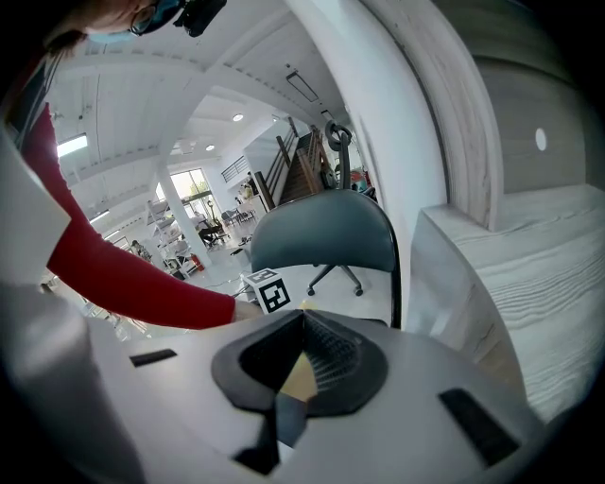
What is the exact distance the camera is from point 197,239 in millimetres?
2657

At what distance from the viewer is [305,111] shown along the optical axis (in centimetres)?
299.9

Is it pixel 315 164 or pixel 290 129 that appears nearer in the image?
pixel 315 164

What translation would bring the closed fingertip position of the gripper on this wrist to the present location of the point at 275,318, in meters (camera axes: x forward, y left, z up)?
(-0.019, 0.012, 0.000)

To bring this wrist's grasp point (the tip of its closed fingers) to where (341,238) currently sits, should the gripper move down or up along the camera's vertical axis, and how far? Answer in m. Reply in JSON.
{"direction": "up", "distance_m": 0.055}

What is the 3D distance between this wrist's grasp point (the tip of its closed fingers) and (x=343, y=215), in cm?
24.3

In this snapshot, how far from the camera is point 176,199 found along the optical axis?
237.6 cm

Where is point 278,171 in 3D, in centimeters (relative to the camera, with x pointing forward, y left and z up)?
(391.6, 72.5, 200.5)

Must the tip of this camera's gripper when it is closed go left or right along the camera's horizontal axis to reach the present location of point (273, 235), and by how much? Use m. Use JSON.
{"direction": "left", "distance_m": 0.078}

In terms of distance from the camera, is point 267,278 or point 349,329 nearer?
point 349,329

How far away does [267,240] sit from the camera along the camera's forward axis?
41.6 centimetres

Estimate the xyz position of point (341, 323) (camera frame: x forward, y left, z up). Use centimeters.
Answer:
(7.9, -2.4, -5.2)

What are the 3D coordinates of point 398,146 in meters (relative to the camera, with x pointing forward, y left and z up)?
(0.240, -0.205, 0.202)

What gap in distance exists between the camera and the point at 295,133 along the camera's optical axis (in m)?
4.799

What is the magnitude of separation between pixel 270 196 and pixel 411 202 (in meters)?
3.579

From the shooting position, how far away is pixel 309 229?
1.147ft

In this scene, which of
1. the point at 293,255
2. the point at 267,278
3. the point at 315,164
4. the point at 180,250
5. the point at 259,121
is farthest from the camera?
the point at 259,121

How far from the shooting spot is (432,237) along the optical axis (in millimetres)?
194

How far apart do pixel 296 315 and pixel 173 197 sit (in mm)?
3658

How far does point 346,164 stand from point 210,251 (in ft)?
10.053

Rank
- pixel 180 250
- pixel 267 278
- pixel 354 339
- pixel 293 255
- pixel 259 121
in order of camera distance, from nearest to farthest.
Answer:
1. pixel 354 339
2. pixel 267 278
3. pixel 293 255
4. pixel 180 250
5. pixel 259 121

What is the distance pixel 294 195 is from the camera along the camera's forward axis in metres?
3.595

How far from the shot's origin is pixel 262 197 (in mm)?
3462

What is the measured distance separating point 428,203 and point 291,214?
315 millimetres

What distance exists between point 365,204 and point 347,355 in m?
0.277

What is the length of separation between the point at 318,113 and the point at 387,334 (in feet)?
15.956
